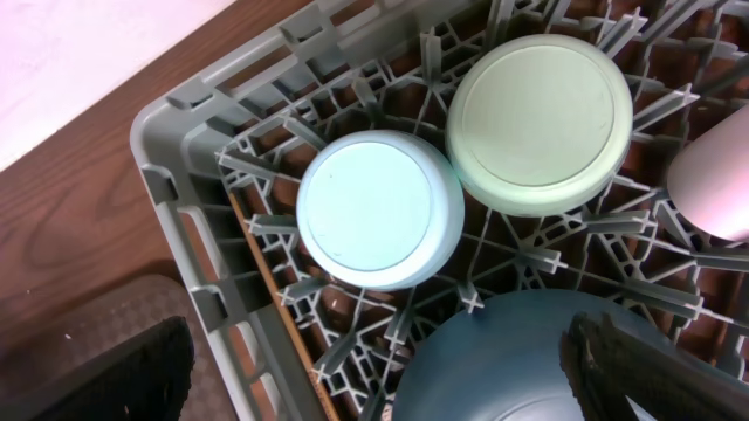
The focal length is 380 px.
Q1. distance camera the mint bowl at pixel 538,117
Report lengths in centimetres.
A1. Approx. 21.6 cm.

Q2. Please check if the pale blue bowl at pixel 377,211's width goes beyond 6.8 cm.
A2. Yes.

